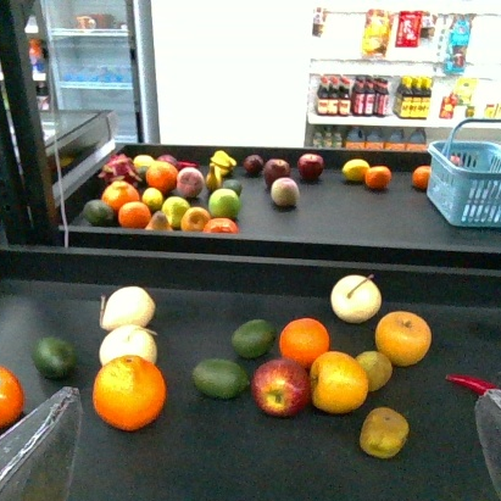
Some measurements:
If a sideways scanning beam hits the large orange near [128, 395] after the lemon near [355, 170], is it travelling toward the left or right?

Left.

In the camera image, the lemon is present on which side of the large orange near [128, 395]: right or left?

Right.

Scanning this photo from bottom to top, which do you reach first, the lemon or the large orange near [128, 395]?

The large orange.

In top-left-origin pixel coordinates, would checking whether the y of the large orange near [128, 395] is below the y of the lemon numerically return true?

No.

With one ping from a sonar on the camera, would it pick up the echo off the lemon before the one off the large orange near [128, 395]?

No.

